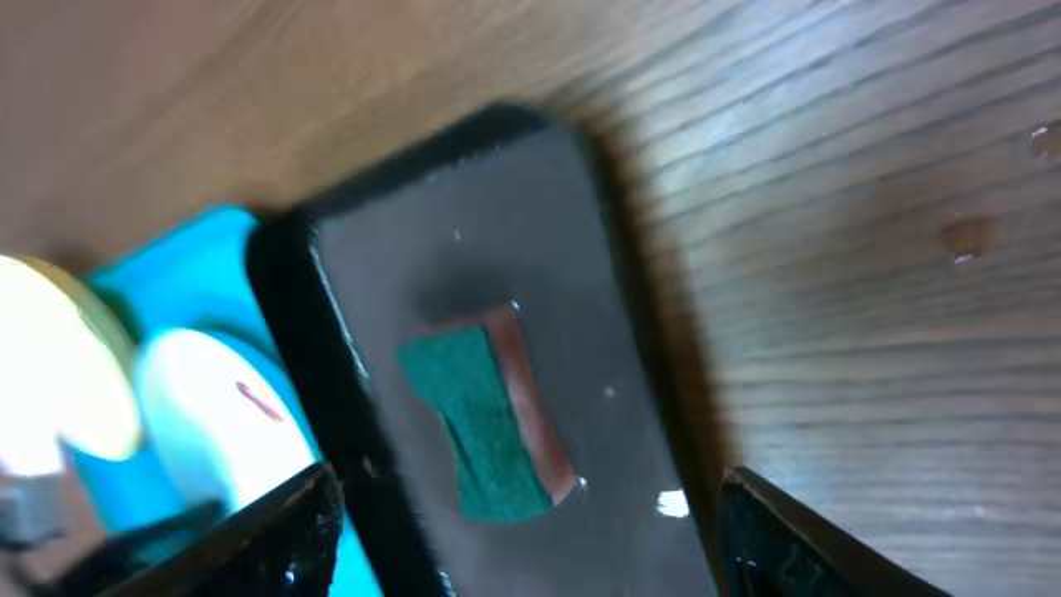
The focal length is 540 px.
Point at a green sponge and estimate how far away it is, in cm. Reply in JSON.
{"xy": [448, 362], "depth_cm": 23.4}
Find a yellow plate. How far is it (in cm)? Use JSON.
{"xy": [63, 339], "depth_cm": 45.1}
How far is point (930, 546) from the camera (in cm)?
19.3
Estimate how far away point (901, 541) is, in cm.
19.7
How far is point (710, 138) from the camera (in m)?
0.187
